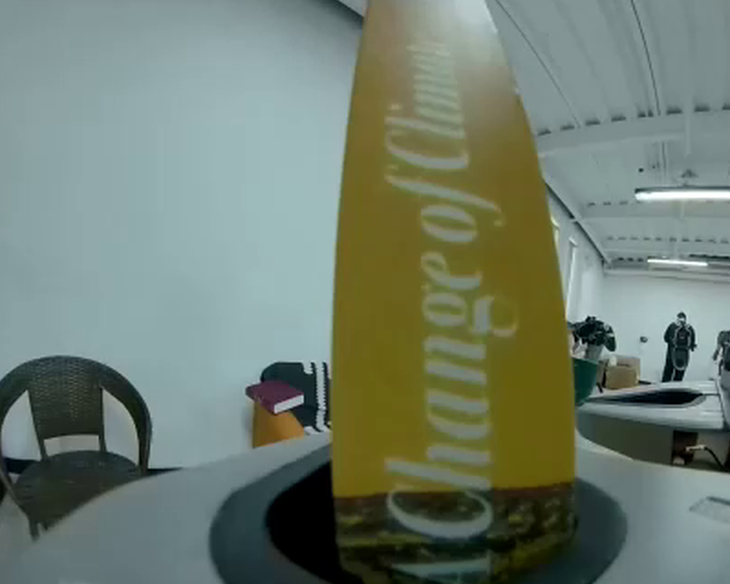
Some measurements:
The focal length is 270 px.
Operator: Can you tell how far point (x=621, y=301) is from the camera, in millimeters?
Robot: Looks like 4295 mm.
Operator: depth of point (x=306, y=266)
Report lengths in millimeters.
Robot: Roughly 1400 mm from the viewpoint.
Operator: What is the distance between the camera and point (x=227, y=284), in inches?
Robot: Approximately 47.6 in.
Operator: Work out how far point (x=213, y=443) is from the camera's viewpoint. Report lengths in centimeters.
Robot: I'd estimate 119.2 cm.
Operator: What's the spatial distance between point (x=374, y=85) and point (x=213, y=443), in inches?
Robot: roughly 61.3 in
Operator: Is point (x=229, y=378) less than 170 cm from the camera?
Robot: yes
